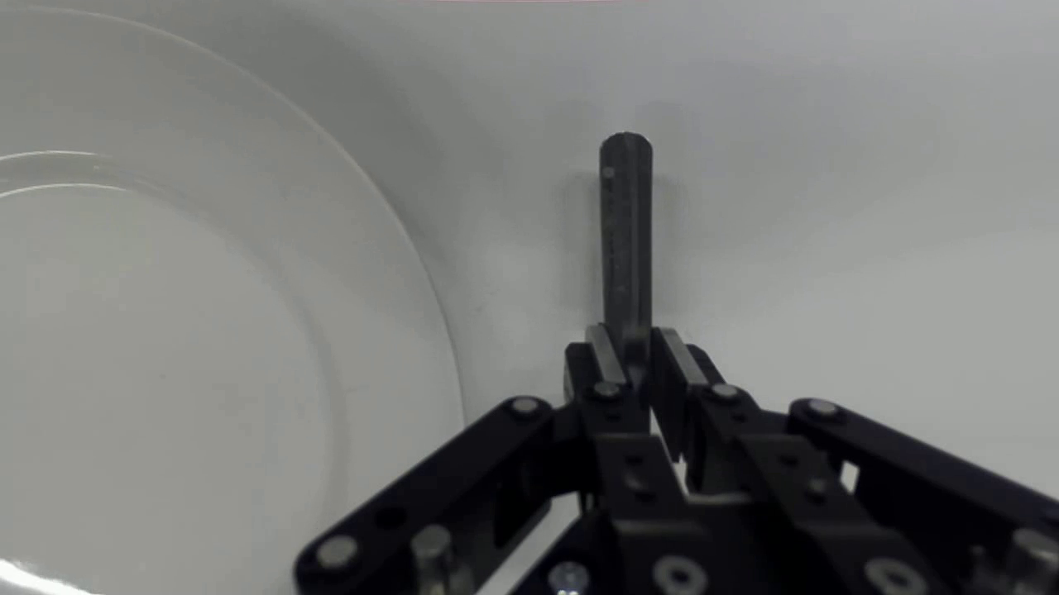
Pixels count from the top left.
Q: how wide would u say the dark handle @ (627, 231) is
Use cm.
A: 1.5 centimeters.
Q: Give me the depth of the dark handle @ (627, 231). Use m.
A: 0.165 meters.
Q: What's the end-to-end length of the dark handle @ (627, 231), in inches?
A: 2.5 inches.
